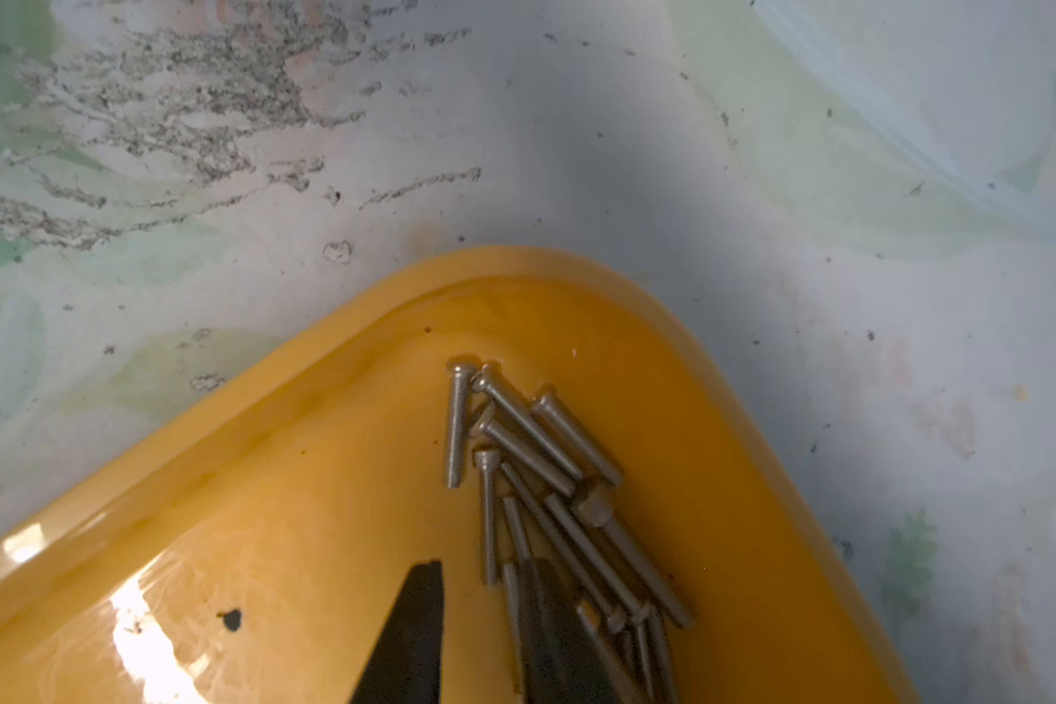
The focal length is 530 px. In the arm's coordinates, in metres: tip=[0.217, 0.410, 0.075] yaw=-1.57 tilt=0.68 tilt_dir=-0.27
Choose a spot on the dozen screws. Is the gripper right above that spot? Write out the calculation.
Dozen screws: pixel (555, 511)
Spot straight below the gripper: (427, 512)
Error right in the picture ≈ 0.038 m
Error up in the picture ≈ 0.000 m
Picture right, in the arm's axes = (cos(yaw), sin(yaw)) = (cos(-1.57), sin(-1.57)) = (0.001, -1.000)
Picture up, in the arm's axes = (-sin(yaw), cos(yaw)) = (1.000, 0.001)
Move = error right × picture right + error up × picture up = 0.038 × (0.001, -1.000) + 0.000 × (1.000, 0.001) = (0.000, -0.038) m
Target = tip + move = (0.217, 0.410) + (0.000, -0.038) = (0.217, 0.372) m
Distance to move = √(0.000² + (-0.038)²) = 0.038 m
Lined up (within 0.02 m)? 0.038 ≥ 0.02, so no
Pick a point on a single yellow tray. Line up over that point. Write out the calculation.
Single yellow tray: pixel (279, 527)
Spot straight below the gripper: (427, 512)
Error right in the picture ≈ -0.040 m
Error up in the picture ≈ -0.002 m
Picture right, in the arm's axes = (cos(yaw), sin(yaw)) = (cos(-1.57), sin(-1.57)) = (0.001, -1.000)
Picture up, in the arm's axes = (-sin(yaw), cos(yaw)) = (1.000, 0.001)
Move = error right × picture right + error up × picture up = -0.040 × (0.001, -1.000) + (-0.002) × (1.000, 0.001) = (-0.002, 0.040) m
Target = tip + move = (0.217, 0.410) + (-0.002, 0.040) = (0.215, 0.450) m
Distance to move = √((-0.002)² + 0.040²) = 0.040 m
Lined up before the move (within 0.02 m)? 0.040 ≥ 0.02, so no
